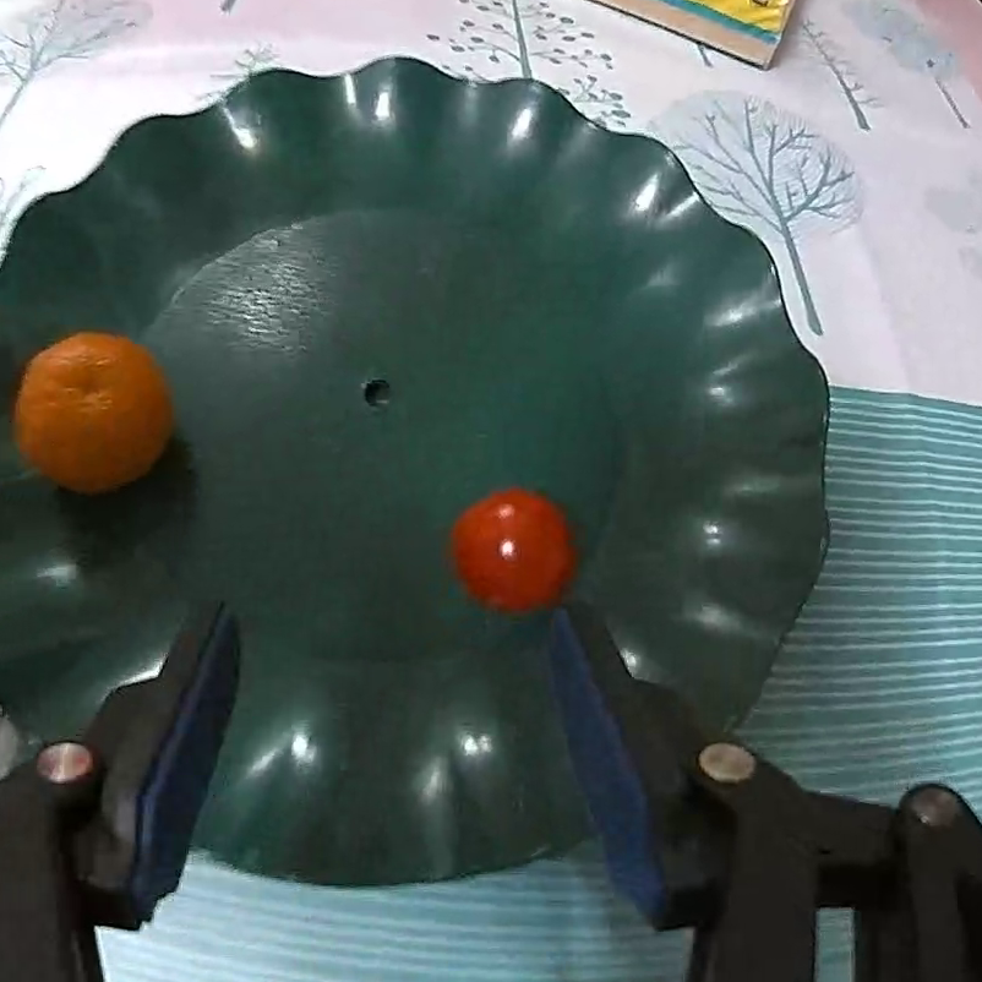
If this photo were printed on clear film and viewed from the front, would the cherry tomato at pixel <512, 549> be on the left or right of the mandarin at pixel <93, 414>?
A) right B) left
A
If the wrist rolled 180 degrees so the camera is upside down, would the mandarin at pixel <93, 414> show up to the right or left of the cherry tomato at pixel <512, 549>?
A) right B) left
A
